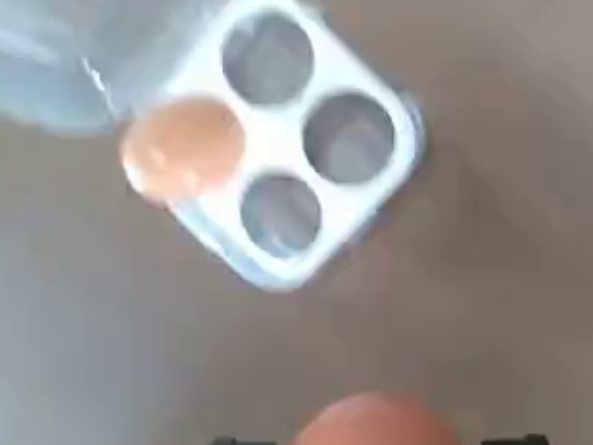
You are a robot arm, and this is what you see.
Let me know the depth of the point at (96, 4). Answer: The camera sees the point at (96, 4) at a depth of 32.1 cm.
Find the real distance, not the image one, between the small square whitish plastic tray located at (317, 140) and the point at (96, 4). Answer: The direct distance between the small square whitish plastic tray located at (317, 140) and the point at (96, 4) works out to 10.4 cm.
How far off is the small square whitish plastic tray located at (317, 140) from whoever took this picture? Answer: The depth of the small square whitish plastic tray located at (317, 140) is 32.6 cm.
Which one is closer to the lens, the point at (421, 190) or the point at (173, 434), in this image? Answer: Comparing the point at (421, 190) with the point at (173, 434), the nearer to the camera is the point at (421, 190).
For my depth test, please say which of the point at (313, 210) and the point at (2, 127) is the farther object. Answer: Ranking the point at (313, 210) and the point at (2, 127) by depth, the farther comes out as the point at (2, 127).
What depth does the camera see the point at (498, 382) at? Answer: From the lens, the point at (498, 382) is about 33.9 cm away.
